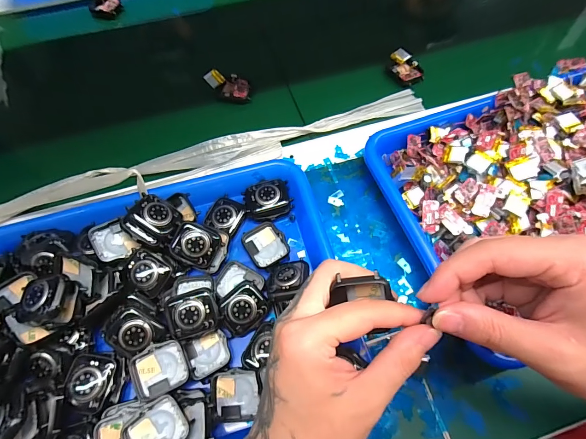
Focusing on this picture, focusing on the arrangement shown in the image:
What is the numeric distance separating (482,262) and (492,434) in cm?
18.5

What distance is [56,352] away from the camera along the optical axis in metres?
0.268

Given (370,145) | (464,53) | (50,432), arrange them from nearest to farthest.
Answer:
1. (50,432)
2. (370,145)
3. (464,53)

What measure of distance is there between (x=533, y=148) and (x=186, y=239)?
1.125 ft

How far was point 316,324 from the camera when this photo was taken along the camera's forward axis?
17.7cm

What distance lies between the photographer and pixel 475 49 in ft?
4.465

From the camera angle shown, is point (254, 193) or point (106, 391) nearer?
point (106, 391)

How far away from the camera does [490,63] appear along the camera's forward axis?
131.8cm

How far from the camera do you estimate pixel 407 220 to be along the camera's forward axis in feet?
1.026

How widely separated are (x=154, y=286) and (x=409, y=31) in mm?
1208

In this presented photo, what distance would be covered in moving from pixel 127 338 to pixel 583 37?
1318 millimetres

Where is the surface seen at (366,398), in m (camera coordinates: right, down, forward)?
(0.039, 0.095, 0.175)

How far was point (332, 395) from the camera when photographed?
172mm

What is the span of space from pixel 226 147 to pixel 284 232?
11.8cm

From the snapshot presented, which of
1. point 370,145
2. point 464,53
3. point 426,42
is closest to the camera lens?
point 370,145

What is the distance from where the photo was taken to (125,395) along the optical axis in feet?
0.899

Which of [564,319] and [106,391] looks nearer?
[564,319]

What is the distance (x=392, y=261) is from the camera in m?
0.326

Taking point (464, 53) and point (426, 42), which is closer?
point (426, 42)

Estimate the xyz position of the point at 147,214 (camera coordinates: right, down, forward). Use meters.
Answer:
(-0.134, -0.005, 0.305)

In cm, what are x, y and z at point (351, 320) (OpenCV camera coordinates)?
(3.2, 5.5, 18.1)

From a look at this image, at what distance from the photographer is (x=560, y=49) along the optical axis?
101.6cm

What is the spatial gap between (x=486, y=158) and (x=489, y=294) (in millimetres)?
171
